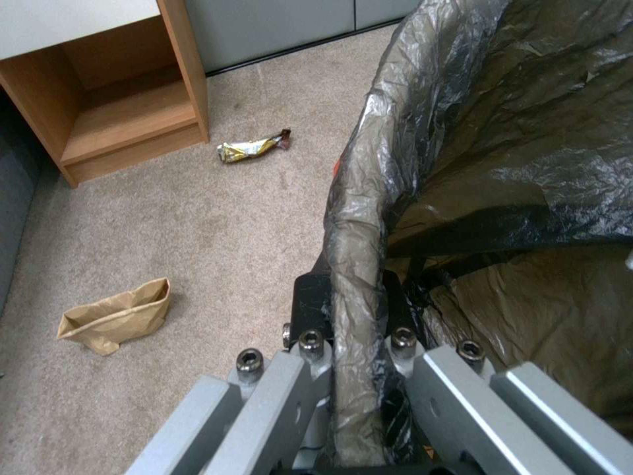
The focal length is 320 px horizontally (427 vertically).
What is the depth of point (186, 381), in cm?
61.4
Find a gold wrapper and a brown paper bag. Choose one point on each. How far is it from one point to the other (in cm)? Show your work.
Gold wrapper: at (254, 146), depth: about 91.9 cm
Brown paper bag: at (115, 317), depth: about 62.9 cm
Difference in the image plane: about 38.4 cm
Depth difference = 91.9 - 62.9 = 29.0 cm
Straight-line distance = sqrt(difference in the image plane^2 + depth difference^2) = sqrt(38.4^2 + 29.0^2) = 48.1 cm
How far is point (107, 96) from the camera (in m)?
1.068
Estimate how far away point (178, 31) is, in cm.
86.3
